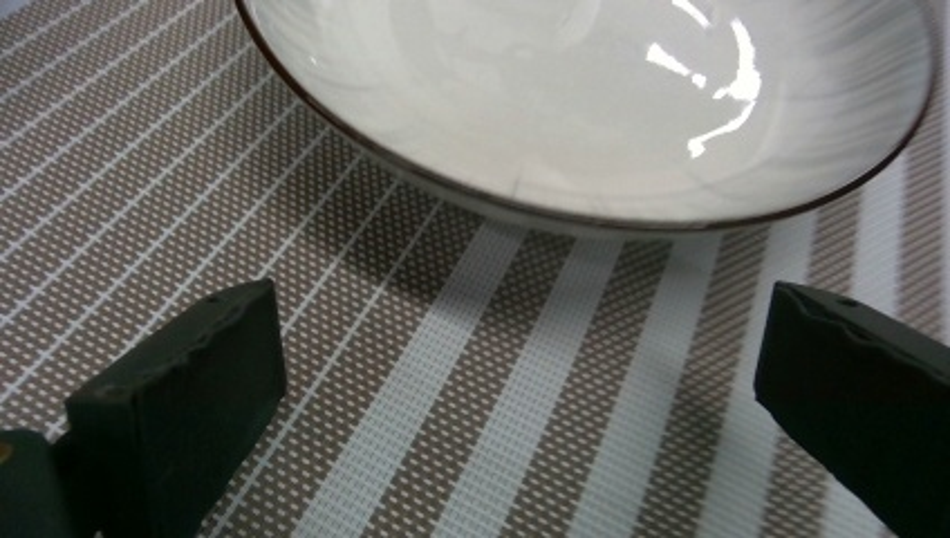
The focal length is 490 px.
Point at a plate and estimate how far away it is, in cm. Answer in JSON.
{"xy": [635, 117], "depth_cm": 13.4}
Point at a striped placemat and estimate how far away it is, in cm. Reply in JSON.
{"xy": [518, 402], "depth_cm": 10.2}
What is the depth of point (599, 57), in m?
0.14
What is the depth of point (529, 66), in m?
0.14
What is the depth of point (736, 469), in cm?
9.9
